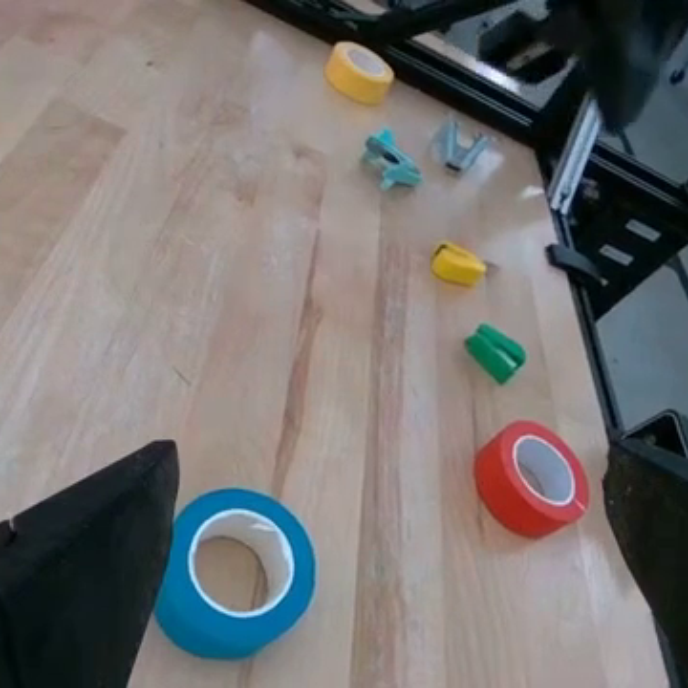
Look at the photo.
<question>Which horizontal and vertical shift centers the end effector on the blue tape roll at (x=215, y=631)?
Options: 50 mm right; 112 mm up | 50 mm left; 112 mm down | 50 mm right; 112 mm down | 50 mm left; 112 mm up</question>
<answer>50 mm left; 112 mm down</answer>
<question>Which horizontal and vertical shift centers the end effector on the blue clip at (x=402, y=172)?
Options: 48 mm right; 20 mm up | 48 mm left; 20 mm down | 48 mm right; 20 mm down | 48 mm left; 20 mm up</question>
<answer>48 mm right; 20 mm up</answer>
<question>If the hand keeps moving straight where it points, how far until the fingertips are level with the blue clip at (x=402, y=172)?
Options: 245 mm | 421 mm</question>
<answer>421 mm</answer>
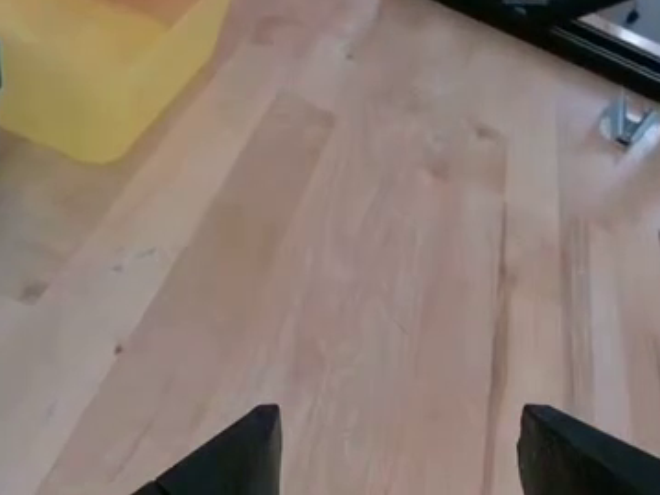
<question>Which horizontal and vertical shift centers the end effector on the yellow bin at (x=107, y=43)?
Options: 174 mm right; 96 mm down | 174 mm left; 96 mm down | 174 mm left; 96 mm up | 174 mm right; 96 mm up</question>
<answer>174 mm left; 96 mm up</answer>
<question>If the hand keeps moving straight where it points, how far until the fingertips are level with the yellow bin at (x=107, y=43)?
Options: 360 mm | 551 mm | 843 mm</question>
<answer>360 mm</answer>
